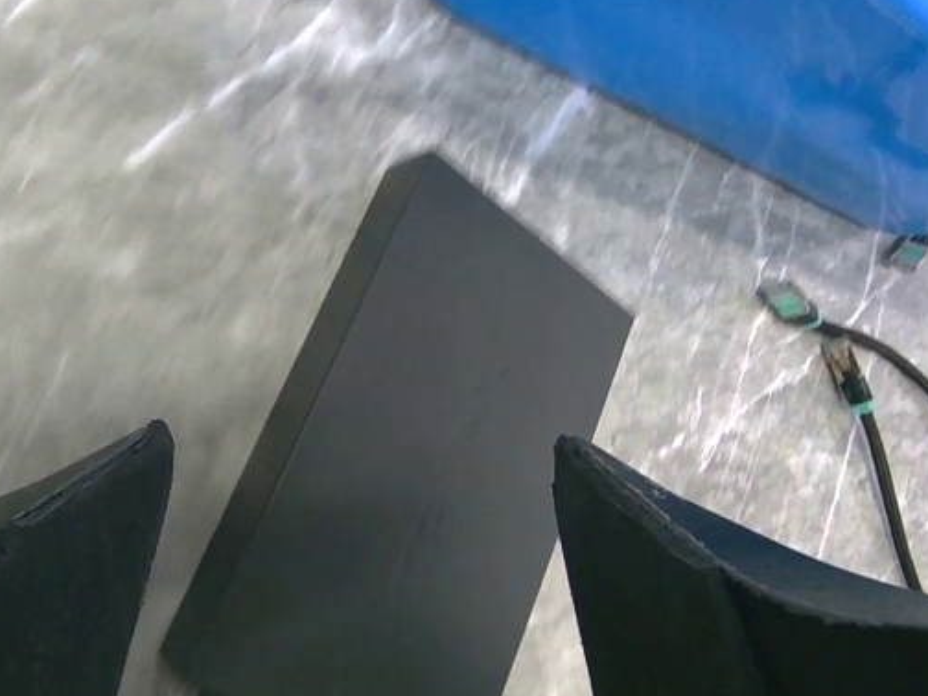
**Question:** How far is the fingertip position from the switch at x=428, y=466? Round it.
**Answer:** approximately 0.06 m

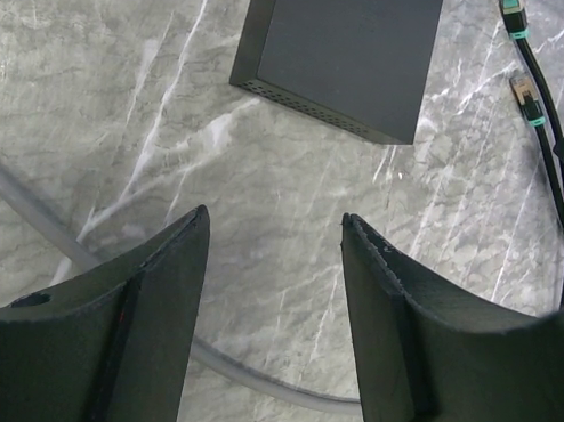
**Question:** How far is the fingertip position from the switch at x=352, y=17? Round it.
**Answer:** approximately 0.11 m

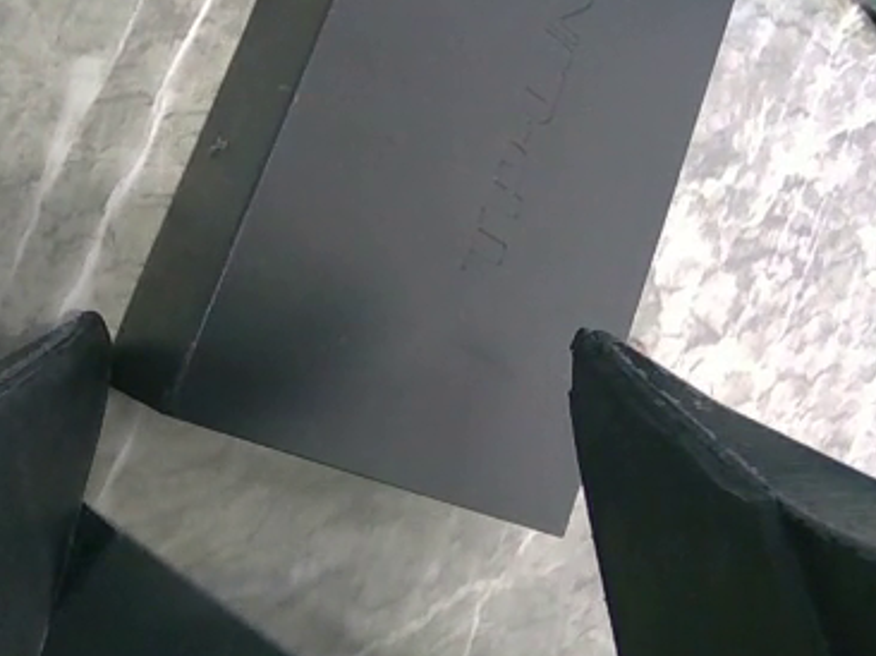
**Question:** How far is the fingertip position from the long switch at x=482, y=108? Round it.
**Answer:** approximately 0.05 m

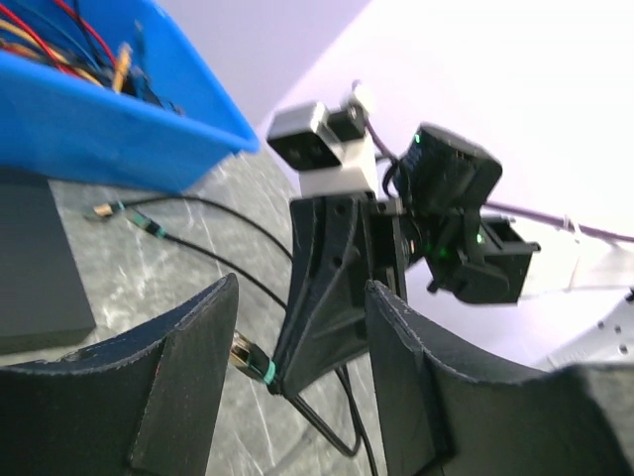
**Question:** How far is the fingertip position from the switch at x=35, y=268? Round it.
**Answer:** approximately 0.24 m

